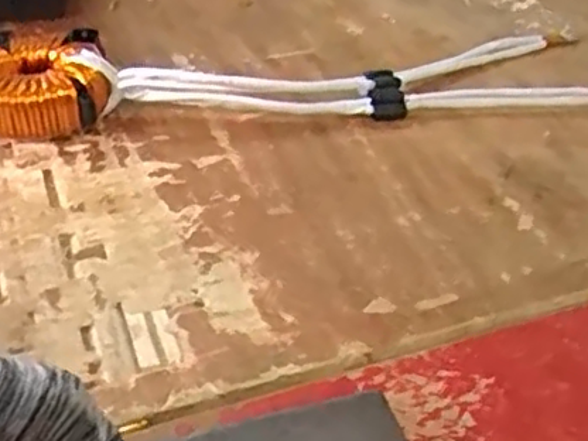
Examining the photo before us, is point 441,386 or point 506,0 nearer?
point 441,386

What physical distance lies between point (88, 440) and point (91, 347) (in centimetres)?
16.5

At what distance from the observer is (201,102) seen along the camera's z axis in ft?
2.274

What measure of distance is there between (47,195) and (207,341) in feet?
0.640

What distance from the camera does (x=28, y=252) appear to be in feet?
1.862

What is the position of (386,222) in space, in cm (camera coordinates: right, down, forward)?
(7.2, 0.2, 61.9)

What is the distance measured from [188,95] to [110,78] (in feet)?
0.214

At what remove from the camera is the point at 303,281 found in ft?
1.840

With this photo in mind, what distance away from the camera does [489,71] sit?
2.567ft

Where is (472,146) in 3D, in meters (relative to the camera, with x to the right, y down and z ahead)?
(0.159, -0.066, 0.708)

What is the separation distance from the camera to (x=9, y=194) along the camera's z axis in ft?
2.015

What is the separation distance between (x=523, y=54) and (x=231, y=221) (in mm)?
381

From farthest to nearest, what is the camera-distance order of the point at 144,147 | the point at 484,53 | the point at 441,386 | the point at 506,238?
1. the point at 484,53
2. the point at 144,147
3. the point at 506,238
4. the point at 441,386

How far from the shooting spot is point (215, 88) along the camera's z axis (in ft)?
2.231

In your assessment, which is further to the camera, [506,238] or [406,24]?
[406,24]

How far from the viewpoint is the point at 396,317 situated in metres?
0.535

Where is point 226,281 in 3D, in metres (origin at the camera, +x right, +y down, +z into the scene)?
(-0.046, 0.042, 0.553)

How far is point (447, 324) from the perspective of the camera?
21.02 inches

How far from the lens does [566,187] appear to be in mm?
639

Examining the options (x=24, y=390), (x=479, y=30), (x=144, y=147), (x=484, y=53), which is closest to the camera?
(x=24, y=390)

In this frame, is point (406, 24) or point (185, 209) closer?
point (185, 209)

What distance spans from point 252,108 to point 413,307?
9.83 inches

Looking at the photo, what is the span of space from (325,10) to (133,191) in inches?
14.58
